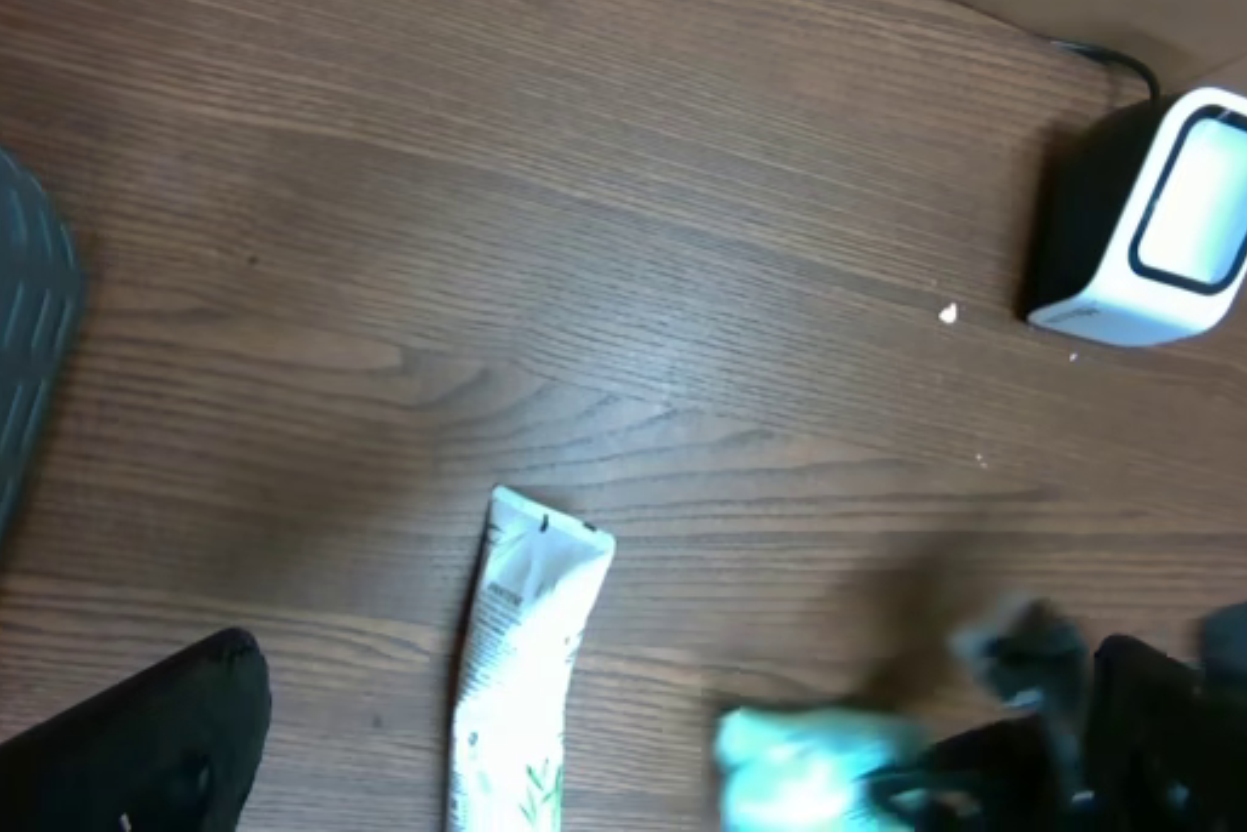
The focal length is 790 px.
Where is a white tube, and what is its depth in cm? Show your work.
Location: (547, 551)
Opposite edges: (463, 657), (568, 675)
Span in the image = √((568 - 463)² + (675 - 657)²) = 107 px
True span ≈ 4.7 cm
Depth = focal length × true span / span in the image = 790 × 4.7 / 107 = 34.7 cm
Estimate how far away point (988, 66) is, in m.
0.442
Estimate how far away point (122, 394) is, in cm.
32.7
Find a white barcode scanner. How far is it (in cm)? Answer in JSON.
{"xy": [1177, 175], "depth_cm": 38.0}
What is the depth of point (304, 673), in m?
0.348
